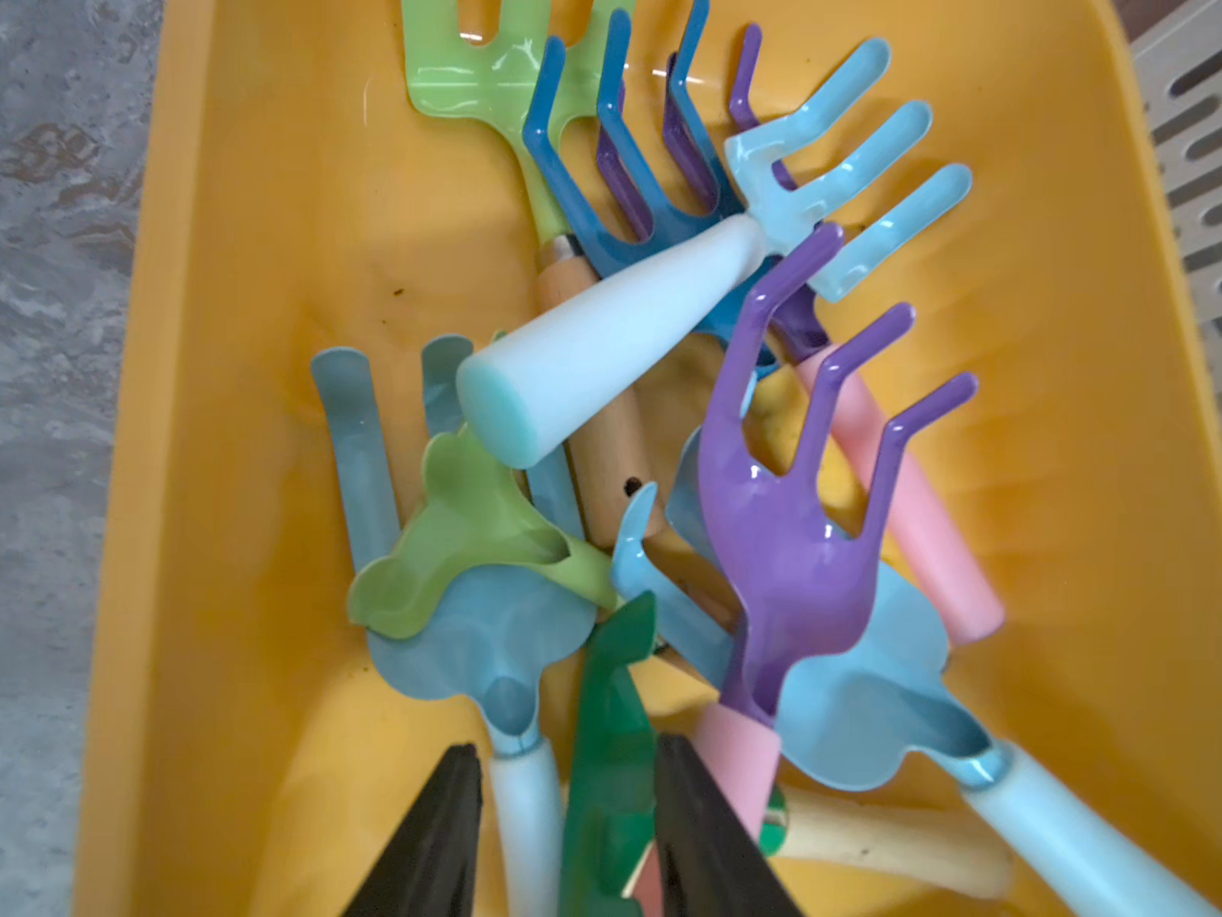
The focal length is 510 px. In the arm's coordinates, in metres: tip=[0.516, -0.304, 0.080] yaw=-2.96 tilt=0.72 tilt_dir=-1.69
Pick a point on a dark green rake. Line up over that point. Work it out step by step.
Dark green rake: at (608, 753)
Spot straight below the gripper: (535, 719)
Offset right in the picture ~ 0.017 m
Offset up in the picture ~ -0.007 m
Picture right, in the arm's axes = (cos(yaw), sin(yaw)) = (cos(-2.96), sin(-2.96)) = (-0.984, -0.181)
Picture up, in the arm's axes = (-sin(yaw), cos(yaw)) = (0.181, -0.984)
Move = offset right * picture right + offset up * picture up = 0.017 * (-0.984, -0.181) + (-0.007) * (0.181, -0.984) = (-0.018, 0.004) m
New position = tip + move = (0.516, -0.304) + (-0.018, 0.004) = (0.498, -0.300) m
Distance to move = sqrt((-0.018)**2 + 0.004**2) = 0.018 m
Lined up before the move (within 0.02 m)? 0.018 < 0.02, so yes
